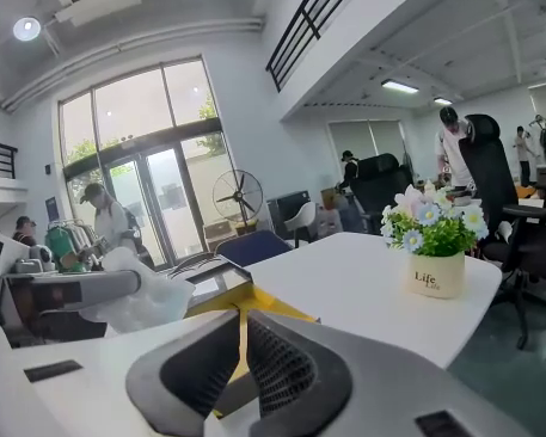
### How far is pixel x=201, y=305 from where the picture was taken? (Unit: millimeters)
Somewhere near 353 millimeters.

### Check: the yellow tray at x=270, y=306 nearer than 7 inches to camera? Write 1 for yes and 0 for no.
0

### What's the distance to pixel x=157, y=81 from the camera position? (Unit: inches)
It's 112.4 inches away.

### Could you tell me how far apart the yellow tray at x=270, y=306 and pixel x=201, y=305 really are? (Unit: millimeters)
Around 152 millimeters, point to point.

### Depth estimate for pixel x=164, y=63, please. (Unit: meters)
Its depth is about 2.849 meters.

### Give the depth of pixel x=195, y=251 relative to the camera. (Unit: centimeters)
Around 338.0 centimeters.

